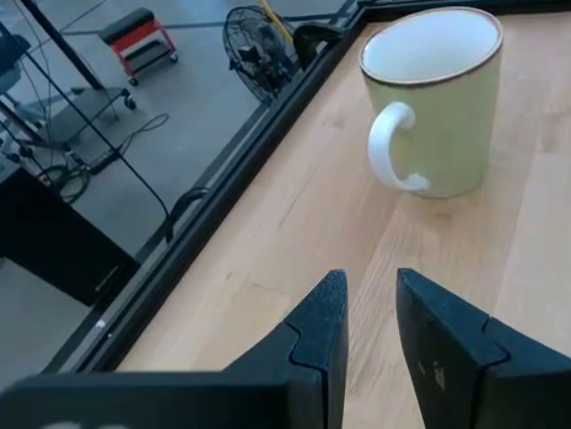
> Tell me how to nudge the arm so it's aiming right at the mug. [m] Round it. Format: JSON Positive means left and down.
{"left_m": -0.05, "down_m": -0.04}
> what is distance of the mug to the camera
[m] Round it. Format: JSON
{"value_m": 0.25}
